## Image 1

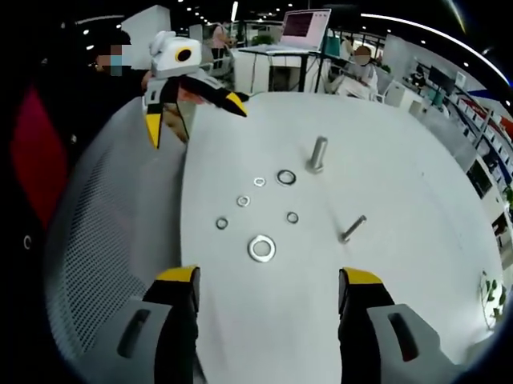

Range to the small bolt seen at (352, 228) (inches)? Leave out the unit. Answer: 7.4
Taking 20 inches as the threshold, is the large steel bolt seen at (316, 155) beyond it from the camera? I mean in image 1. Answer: no
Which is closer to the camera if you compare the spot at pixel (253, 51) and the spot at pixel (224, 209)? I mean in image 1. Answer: spot at pixel (224, 209)
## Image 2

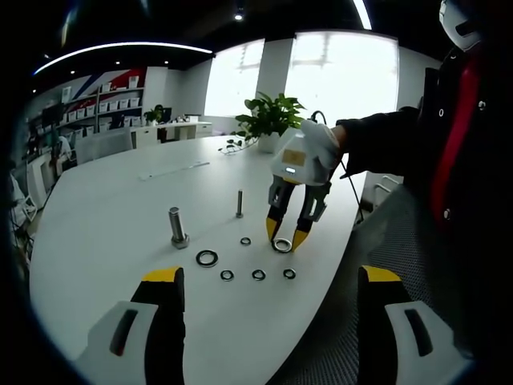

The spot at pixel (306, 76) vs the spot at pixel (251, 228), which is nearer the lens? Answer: spot at pixel (251, 228)
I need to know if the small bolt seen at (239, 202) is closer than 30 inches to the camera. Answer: yes
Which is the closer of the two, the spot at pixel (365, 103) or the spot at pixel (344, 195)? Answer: spot at pixel (344, 195)
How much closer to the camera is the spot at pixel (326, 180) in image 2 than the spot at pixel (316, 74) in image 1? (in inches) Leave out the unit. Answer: 60.3
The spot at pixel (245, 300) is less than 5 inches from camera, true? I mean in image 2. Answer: no
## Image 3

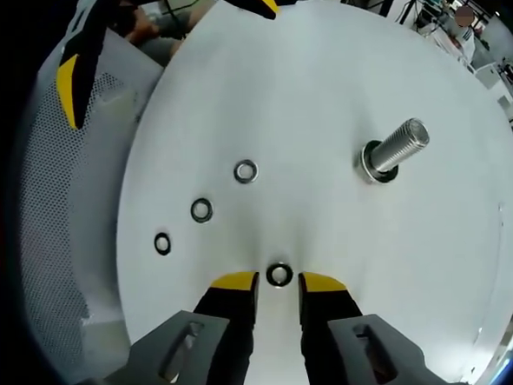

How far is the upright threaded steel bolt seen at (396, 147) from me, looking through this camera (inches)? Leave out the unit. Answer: 3.3
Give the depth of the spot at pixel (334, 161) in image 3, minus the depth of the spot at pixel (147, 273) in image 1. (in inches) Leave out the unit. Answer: -0.8
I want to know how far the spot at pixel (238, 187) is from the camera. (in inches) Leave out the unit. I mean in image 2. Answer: 19.1
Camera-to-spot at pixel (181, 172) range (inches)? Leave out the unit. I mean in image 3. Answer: 5.7
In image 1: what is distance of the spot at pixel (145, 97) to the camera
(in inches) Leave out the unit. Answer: 6.5
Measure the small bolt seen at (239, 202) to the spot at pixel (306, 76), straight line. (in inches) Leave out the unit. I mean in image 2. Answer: 108.0
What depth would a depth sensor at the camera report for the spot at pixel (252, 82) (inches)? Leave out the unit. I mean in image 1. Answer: 68.3
